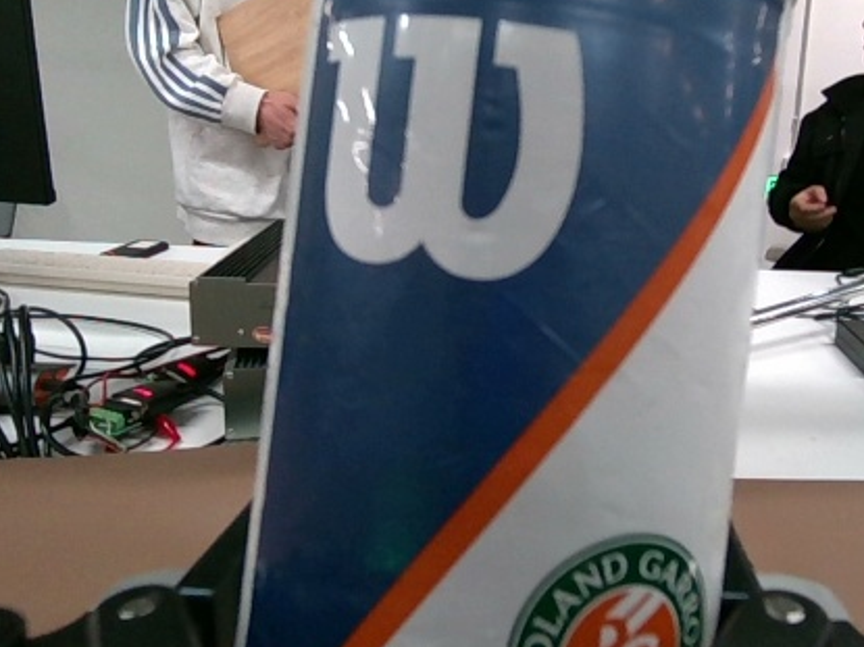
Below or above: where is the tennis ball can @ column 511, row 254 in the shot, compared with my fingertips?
above
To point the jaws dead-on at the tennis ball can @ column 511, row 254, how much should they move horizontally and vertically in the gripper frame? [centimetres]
right: 0.7 centimeters, up: 6.7 centimeters
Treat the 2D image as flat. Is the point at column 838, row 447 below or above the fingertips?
above
